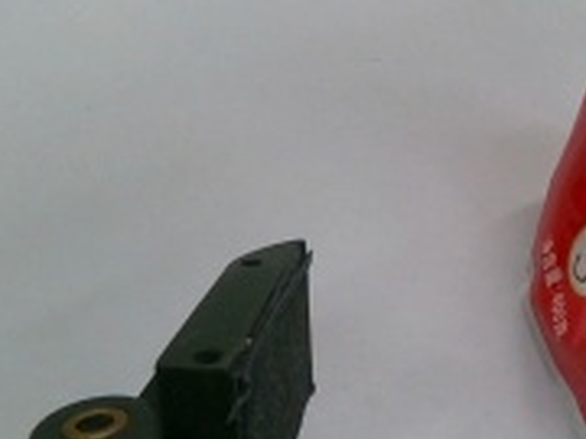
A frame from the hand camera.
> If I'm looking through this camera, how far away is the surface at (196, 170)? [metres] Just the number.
0.224
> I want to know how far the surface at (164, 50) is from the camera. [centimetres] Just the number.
25.4
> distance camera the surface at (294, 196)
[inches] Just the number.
8.8
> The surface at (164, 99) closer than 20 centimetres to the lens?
Nope
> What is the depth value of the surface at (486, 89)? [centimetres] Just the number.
26.1
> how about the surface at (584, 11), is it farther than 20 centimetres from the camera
Yep
